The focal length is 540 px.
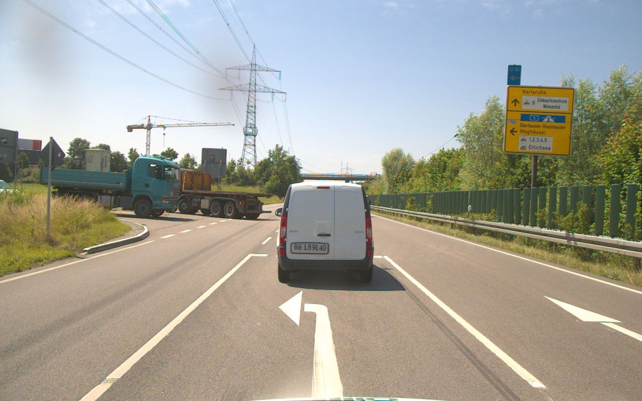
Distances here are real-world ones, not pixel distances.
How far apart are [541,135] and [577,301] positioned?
1378 centimetres

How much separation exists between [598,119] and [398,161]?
44.9 meters

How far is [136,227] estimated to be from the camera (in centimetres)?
2335

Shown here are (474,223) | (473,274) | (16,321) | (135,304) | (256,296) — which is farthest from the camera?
(474,223)

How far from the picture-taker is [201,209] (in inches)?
1614

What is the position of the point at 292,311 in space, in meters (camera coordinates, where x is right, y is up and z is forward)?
(-0.45, -1.48, 7.30)

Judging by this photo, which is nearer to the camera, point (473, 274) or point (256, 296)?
point (256, 296)

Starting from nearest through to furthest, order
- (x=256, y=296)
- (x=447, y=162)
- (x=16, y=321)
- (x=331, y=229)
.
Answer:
(x=16, y=321), (x=256, y=296), (x=331, y=229), (x=447, y=162)

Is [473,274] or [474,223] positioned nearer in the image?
[473,274]

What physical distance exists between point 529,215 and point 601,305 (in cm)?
1053

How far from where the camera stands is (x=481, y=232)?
23.0 metres

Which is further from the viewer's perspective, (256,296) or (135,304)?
(256,296)

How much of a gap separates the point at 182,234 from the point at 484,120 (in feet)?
58.0

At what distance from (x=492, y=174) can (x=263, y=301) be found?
24062 mm

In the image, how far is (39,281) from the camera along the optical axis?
944 cm

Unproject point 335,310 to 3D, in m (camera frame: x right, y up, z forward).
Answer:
(0.12, -1.45, 7.25)

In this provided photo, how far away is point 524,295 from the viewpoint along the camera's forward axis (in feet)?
28.7

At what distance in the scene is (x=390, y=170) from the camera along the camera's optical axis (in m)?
64.8

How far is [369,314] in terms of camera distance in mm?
7124

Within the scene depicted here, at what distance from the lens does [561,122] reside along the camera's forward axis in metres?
20.7

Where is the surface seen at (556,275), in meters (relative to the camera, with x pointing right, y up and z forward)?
(4.71, -1.53, 11.04)

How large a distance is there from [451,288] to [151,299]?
16.0 feet

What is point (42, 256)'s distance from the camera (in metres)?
12.1
